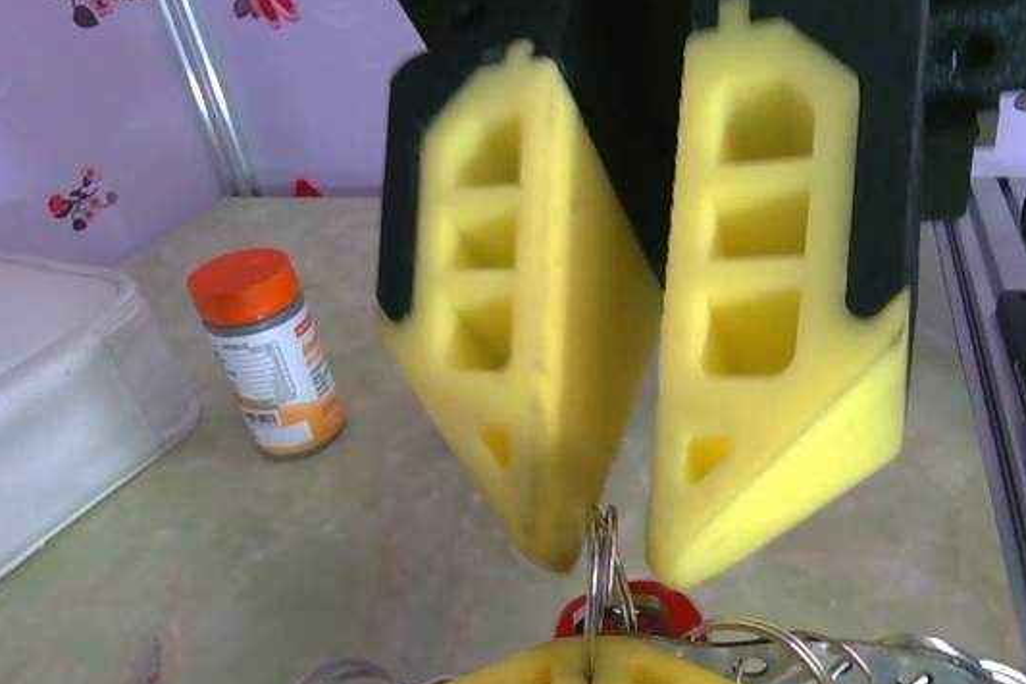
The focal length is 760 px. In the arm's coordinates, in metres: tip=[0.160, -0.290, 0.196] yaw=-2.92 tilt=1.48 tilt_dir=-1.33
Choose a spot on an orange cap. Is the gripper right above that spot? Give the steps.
Orange cap: pixel (241, 288)
Spot straight below the gripper: below the picture
Offset right in the picture ≈ -0.186 m
Offset up in the picture ≈ 0.271 m
Picture right, in the arm's axes = (cos(yaw), sin(yaw)) = (cos(-2.92), sin(-2.92)) = (-0.976, -0.220)
Picture up, in the arm's axes = (-sin(yaw), cos(yaw)) = (0.220, -0.976)
Move = offset right × picture right + offset up × picture up = -0.186 × (-0.976, -0.220) + 0.271 × (0.220, -0.976) = (0.241, -0.224) m
Target = tip + move = (0.160, -0.290) + (0.241, -0.224) = (0.401, -0.514) m
Distance to move = √(0.241² + (-0.224)²) = 0.329 m
Lined up (within 0.02 m)? 0.329 ≥ 0.02, so no
